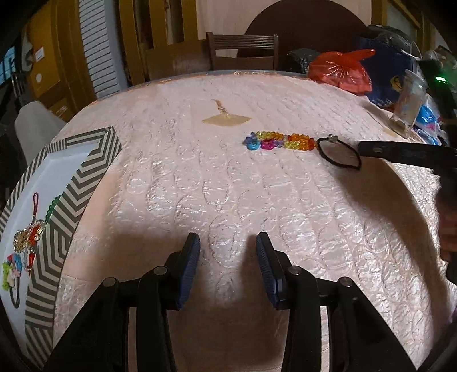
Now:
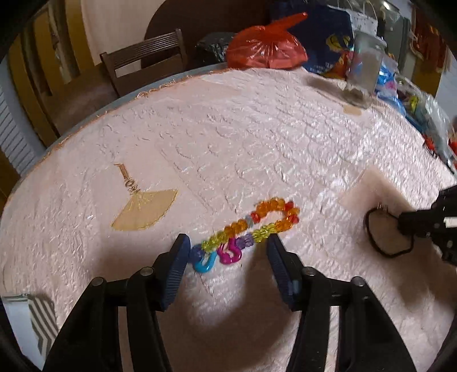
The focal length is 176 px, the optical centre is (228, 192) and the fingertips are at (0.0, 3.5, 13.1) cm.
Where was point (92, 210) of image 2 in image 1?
[187, 113]
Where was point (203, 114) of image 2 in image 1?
[280, 95]
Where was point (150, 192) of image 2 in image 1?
[234, 114]
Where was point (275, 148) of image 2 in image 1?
[318, 123]
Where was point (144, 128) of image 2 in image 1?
[237, 89]
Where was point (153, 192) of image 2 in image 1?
[236, 115]
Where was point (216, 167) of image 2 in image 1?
[278, 117]
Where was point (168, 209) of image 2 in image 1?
[243, 123]
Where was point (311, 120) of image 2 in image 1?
[351, 121]
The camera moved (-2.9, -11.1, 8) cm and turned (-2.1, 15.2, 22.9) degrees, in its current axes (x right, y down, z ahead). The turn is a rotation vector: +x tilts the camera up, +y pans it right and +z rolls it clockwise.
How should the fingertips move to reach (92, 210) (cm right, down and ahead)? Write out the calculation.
Same point in image 1: (187, 113)
Lens distortion: too large to triangulate
Depth by eye ≈ 15.1 cm
Right of the camera ≈ -15.1 cm
Down from the camera ≈ 2.0 cm
Offset = (right, down, depth) - fingertips = (-15.1, 2.0, 15.1) - (0.0, 3.5, 13.1) = (-15.1, -1.5, 2.0) cm
Would the fingertips close on that exact spot? no
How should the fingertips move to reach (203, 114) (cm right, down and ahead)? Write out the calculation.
Same point in image 1: (280, 95)
Lens distortion: too large to triangulate
Depth by eye ≈ 24.1 cm
Right of the camera ≈ -3.8 cm
Down from the camera ≈ -11.6 cm
Offset = (right, down, depth) - fingertips = (-3.8, -11.6, 24.1) - (0.0, 3.5, 13.1) = (-3.8, -15.1, 11.0) cm
Would the fingertips close on that exact spot? no
